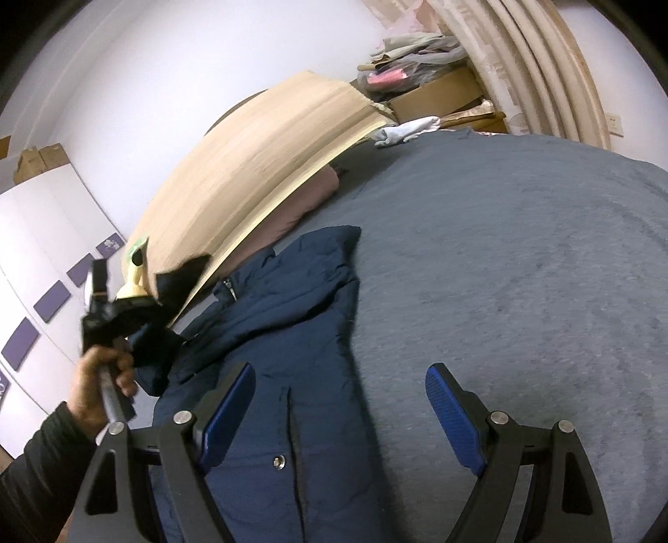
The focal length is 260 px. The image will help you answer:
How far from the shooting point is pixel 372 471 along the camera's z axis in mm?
150

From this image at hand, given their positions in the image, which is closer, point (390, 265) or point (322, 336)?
point (322, 336)

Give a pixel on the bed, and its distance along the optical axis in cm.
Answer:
(521, 272), 20.1 cm

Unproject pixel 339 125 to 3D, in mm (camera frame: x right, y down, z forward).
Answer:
(5, -436, 550)

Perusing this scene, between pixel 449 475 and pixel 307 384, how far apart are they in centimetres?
15.2

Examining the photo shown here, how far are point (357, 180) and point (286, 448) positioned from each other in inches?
29.30

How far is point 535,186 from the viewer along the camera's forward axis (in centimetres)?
26.8

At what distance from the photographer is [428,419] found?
0.167m

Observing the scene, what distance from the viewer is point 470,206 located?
1.062ft

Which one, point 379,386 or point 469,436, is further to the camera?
point 379,386

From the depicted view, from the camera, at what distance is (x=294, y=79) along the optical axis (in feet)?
2.136

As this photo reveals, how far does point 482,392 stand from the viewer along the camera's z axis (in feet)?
0.515

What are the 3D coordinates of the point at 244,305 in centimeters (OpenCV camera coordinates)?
(-16.1, 1.5, 42.5)

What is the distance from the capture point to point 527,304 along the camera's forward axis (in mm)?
177

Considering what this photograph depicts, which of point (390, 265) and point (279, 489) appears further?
point (390, 265)

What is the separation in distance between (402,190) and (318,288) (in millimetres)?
310

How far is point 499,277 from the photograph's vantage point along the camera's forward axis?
0.705 feet

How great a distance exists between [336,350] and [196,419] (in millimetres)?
181
